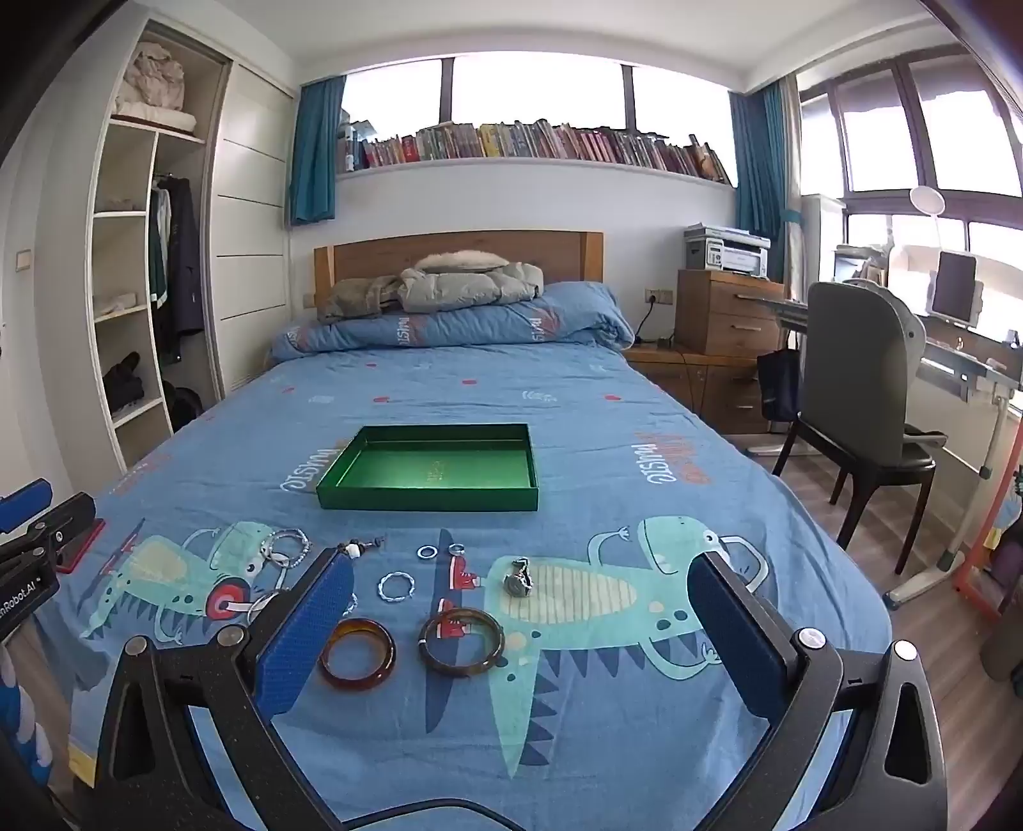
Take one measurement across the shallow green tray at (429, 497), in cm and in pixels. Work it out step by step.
Real span ≈ 31.9 cm
Edges: (326, 470), (535, 467)
Apparent span = √((535 - 326)² + (470 - 467)²) = 209 px
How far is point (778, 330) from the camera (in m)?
1.731
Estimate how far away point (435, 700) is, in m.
0.266
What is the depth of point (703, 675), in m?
0.272
